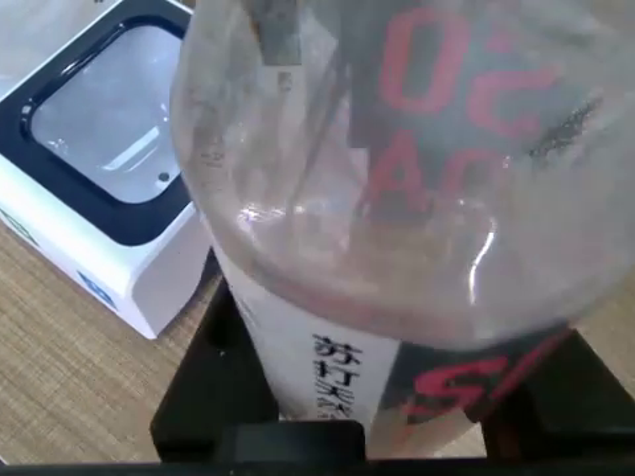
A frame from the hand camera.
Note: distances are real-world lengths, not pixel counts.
Distance (the spot at (27, 177), the spot at (24, 66)): 6.8 cm
the spot at (208, 275) camera depth: 20.9 cm
the spot at (66, 31) farther than the spot at (27, 177) by: 3.9 cm
camera-to-spot at (24, 66) distance: 19.7 cm
